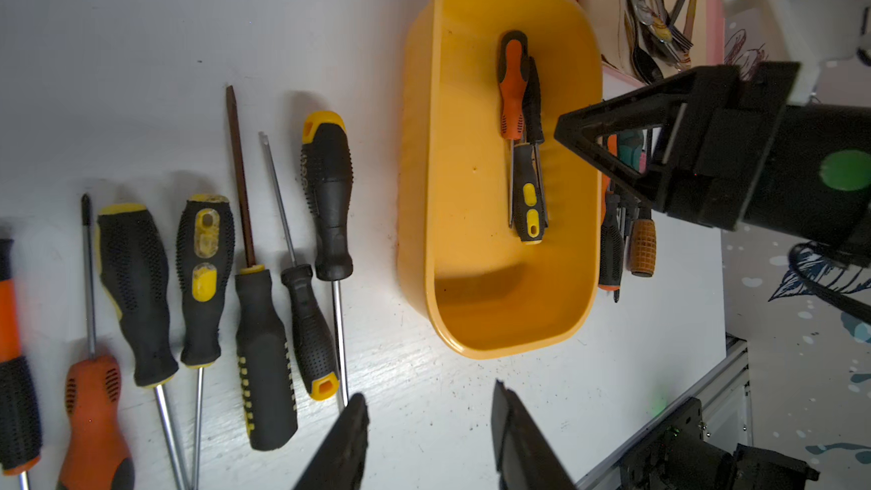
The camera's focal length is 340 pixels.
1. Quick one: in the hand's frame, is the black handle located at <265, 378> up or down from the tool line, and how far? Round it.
6cm down
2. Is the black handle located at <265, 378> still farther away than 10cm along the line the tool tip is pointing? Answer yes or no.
No
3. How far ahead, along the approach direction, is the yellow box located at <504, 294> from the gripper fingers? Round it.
Approx. 17cm
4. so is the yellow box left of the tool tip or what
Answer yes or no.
No
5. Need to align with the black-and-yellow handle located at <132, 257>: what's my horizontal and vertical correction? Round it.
13cm left and 0cm up
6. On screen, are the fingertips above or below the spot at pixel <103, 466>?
Above
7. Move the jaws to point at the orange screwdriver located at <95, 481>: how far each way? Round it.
15cm left and 8cm down
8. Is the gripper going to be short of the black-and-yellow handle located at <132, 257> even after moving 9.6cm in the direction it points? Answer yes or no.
No
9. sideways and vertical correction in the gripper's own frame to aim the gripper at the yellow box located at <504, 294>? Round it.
7cm right and 10cm down
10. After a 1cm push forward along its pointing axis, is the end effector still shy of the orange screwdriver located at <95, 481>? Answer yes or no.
Yes
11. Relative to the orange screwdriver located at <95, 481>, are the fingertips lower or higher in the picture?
Higher
